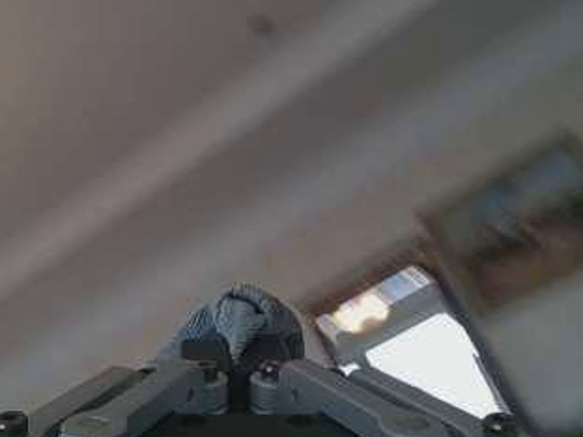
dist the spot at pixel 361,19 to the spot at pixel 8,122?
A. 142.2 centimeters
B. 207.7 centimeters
A
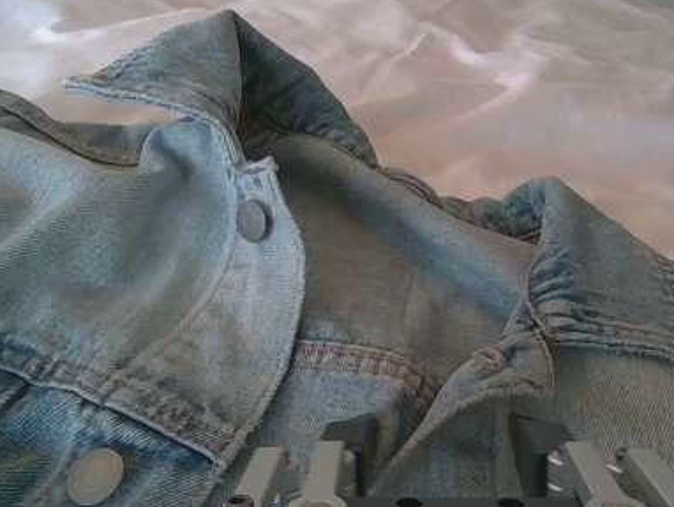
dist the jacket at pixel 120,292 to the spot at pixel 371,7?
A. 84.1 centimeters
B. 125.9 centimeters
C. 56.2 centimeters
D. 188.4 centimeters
C
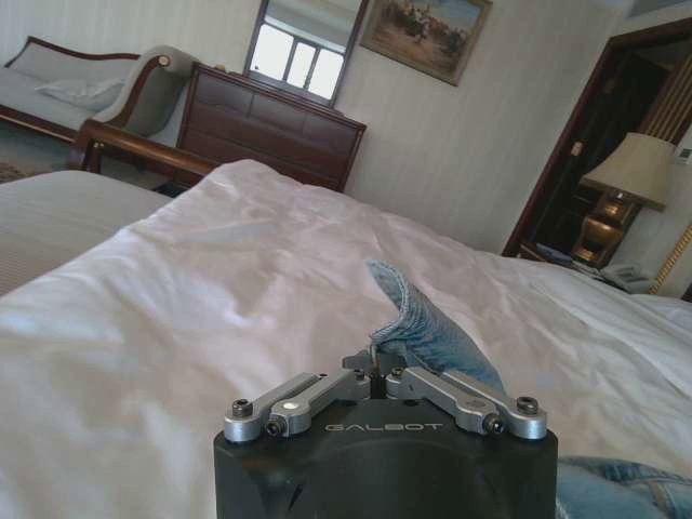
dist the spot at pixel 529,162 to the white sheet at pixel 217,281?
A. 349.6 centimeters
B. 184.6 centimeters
A
